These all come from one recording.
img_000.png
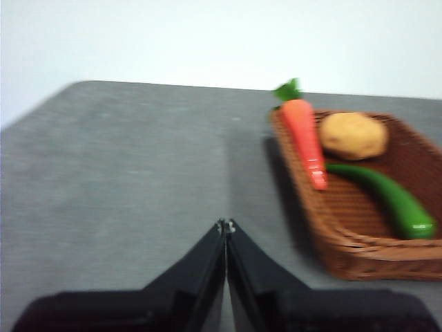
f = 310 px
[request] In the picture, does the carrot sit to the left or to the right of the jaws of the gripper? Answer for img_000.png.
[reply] right
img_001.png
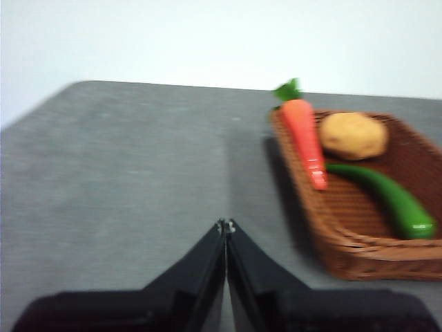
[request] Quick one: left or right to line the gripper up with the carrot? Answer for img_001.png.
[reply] right
